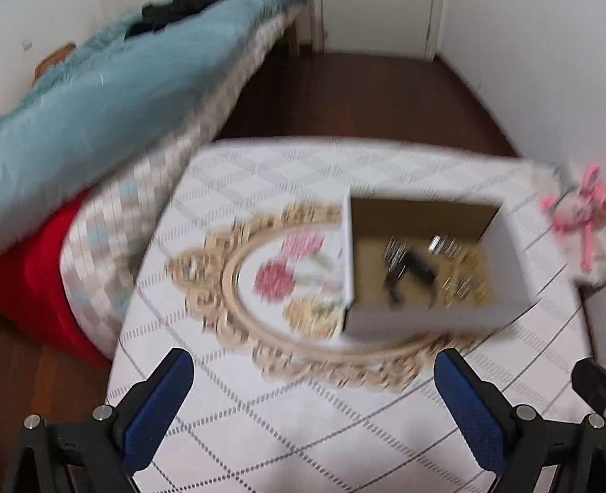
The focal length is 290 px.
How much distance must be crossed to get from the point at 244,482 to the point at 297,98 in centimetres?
154.5

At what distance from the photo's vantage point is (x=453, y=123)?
1240 mm

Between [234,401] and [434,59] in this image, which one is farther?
[434,59]

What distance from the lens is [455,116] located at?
1.28m

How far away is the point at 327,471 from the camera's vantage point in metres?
0.19

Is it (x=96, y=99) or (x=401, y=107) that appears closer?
(x=96, y=99)

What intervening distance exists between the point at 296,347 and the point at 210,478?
6.05 inches

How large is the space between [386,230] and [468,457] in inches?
9.92

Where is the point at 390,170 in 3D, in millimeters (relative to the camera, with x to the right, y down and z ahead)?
(122, -109, 391)

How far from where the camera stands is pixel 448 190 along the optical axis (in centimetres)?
36.5

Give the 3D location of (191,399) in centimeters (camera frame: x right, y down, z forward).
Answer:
(-10.7, 14.2, 23.4)

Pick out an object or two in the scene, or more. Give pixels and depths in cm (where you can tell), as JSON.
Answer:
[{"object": "teal duvet", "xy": [85, 116], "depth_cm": 31.1}, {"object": "black band", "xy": [420, 268]}, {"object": "white cardboard box", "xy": [423, 316], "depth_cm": 21.7}, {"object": "pink plush toy", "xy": [581, 212]}, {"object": "beige bead bracelet", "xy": [472, 282]}]

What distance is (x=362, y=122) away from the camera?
1229 millimetres

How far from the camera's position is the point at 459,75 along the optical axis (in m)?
1.46

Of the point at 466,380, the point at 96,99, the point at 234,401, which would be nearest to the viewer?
the point at 466,380

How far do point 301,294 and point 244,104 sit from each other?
1387 mm

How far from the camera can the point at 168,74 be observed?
410 millimetres

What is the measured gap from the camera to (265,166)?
1.341ft
